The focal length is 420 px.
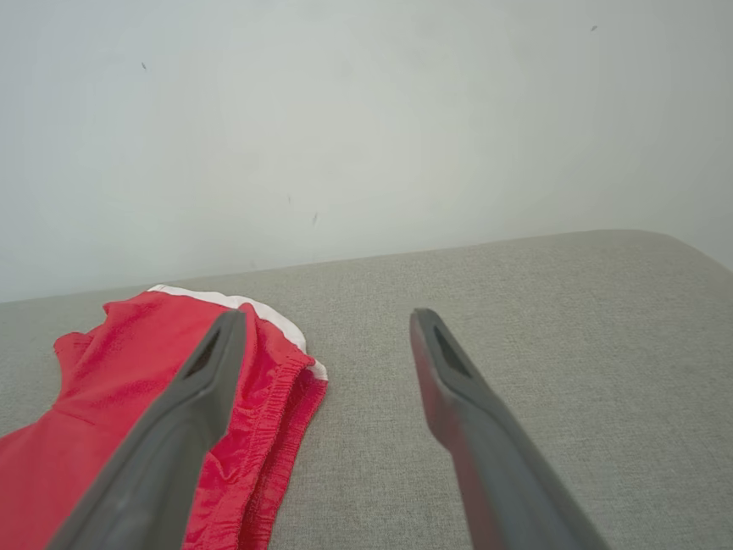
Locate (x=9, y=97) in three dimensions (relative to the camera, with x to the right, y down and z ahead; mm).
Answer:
(-495, -248, 533)

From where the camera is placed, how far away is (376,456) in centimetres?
25.4

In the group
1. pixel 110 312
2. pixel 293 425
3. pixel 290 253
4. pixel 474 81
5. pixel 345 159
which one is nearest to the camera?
pixel 293 425

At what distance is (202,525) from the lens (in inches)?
7.77

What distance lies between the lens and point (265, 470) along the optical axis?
0.239 m

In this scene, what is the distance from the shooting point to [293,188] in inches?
23.56

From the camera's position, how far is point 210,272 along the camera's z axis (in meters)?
0.669

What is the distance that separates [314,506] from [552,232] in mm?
535

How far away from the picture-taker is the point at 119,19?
49.1 cm

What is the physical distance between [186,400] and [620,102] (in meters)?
0.632

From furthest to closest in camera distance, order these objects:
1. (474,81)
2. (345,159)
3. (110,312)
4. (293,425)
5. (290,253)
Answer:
(290,253) → (345,159) → (474,81) → (110,312) → (293,425)

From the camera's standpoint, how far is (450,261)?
1.484 ft

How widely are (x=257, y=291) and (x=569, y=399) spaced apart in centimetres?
30.5

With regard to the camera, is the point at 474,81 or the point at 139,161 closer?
the point at 474,81

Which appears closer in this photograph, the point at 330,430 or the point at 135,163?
the point at 330,430

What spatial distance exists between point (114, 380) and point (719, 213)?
0.783 metres

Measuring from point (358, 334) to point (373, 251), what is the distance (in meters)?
0.311

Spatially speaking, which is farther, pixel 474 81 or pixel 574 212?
pixel 574 212

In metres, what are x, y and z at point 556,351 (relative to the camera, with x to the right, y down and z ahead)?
(0.140, 0.056, 0.315)

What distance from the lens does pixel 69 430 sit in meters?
0.279

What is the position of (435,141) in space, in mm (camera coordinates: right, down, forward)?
(91, -179, 565)

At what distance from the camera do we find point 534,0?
0.486 metres

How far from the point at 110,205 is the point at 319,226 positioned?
32.2 cm
